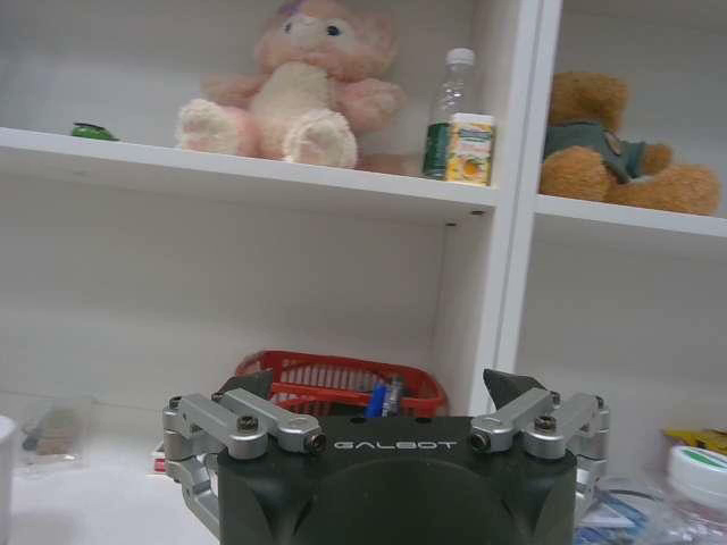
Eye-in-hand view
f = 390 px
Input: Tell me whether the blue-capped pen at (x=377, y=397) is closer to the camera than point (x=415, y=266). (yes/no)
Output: yes
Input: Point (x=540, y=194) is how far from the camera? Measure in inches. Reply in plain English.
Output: Measured from the camera, point (x=540, y=194) is 14.4 in away.
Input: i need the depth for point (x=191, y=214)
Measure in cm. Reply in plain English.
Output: The estimated depth of point (x=191, y=214) from the camera is 55.2 cm.
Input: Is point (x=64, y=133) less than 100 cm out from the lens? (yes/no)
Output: yes
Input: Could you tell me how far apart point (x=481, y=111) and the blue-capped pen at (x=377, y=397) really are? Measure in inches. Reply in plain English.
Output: The distance from point (x=481, y=111) to the blue-capped pen at (x=377, y=397) is 12.9 in.
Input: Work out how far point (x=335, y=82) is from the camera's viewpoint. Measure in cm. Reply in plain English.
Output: The estimated depth of point (x=335, y=82) from the camera is 46.1 cm.
